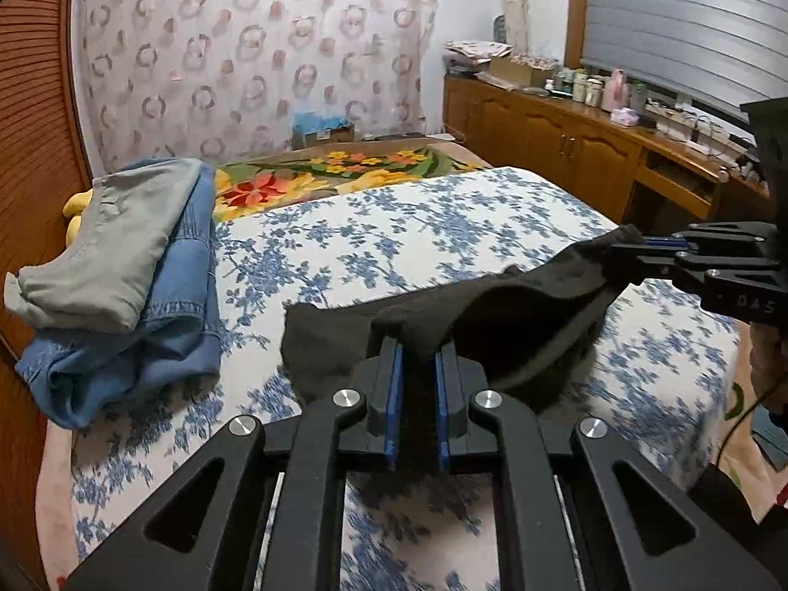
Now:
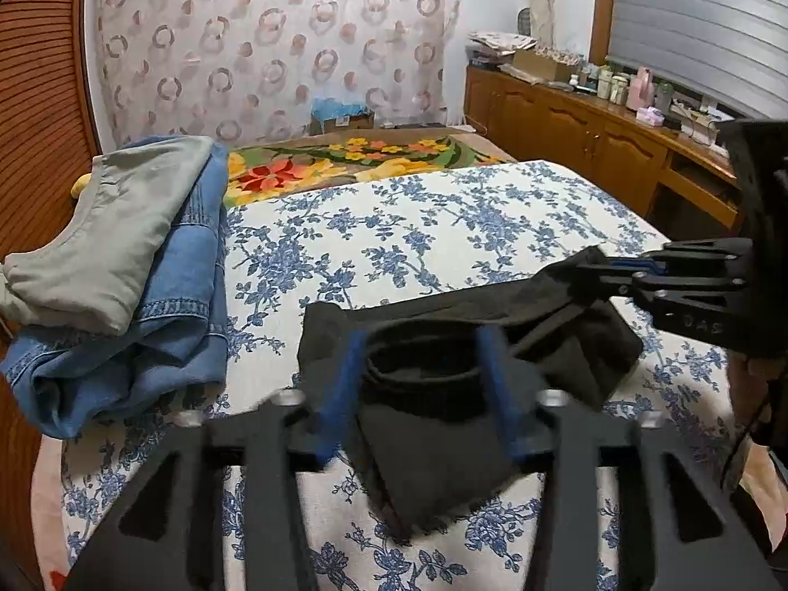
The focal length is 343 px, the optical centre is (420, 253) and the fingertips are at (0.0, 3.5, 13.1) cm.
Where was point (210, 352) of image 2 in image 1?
[205, 347]
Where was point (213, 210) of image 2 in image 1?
[204, 225]
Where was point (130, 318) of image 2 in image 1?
[137, 318]
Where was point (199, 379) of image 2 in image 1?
[196, 371]
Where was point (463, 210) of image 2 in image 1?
[430, 217]
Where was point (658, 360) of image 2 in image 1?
[613, 346]
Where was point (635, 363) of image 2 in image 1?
[586, 347]
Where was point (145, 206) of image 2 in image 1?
[146, 222]
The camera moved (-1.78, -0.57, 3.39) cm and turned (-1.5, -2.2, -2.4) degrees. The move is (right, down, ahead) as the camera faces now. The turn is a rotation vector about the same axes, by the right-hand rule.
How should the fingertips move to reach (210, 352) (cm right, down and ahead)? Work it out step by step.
Match in image 1: (205, 347)
Lens distortion: noticeable, but triangulation still works here
Without the rotation = (205, 347) rotated by (1.5, 2.2, 2.4) degrees = (221, 327)
Disparity in y = 327 - 352 = -25 px
Pixels from centre = 327 - 253 = 74 px
Depth = (focal length * move down - pixels from centre * move ahead) / disparity = (343 * (-0.57) - 74 * 3.39) / (-25) = (-195.51 - 250.86) / (-25) = -446.37 / (-25) = 17.9 cm
Right of the camera: about -13.2 cm
Down from the camera: about 6.2 cm
Offset = (right, down, depth) - fingertips = (-13.2, 6.2, 17.9) - (0.0, 3.5, 13.1) = (-13.2, 2.7, 4.8) cm
Between the fingers? no
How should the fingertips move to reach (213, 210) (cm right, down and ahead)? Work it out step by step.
Match in image 1: (204, 225)
Lens distortion: too large to triangulate
Estimated depth: about 23.0 cm
Right of the camera: about -16.1 cm
Down from the camera: about -3.3 cm
Offset = (right, down, depth) - fingertips = (-16.1, -3.3, 23.0) - (0.0, 3.5, 13.1) = (-16.1, -6.8, 9.9) cm
Between the fingers? no
